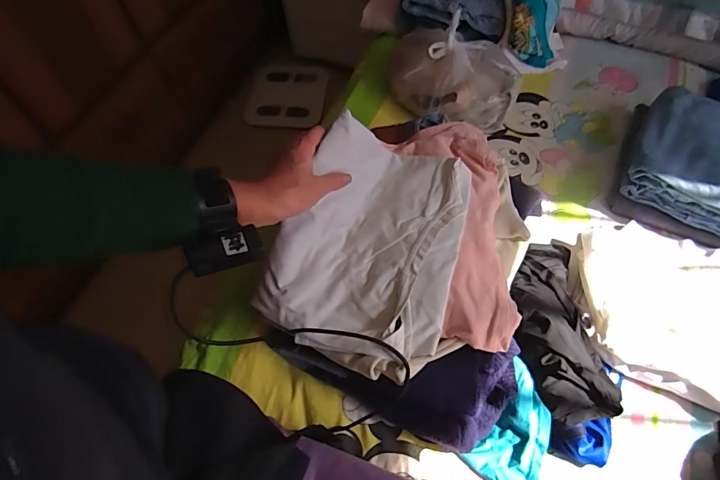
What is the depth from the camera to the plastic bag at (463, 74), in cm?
82.5
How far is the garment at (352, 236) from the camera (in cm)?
52.8
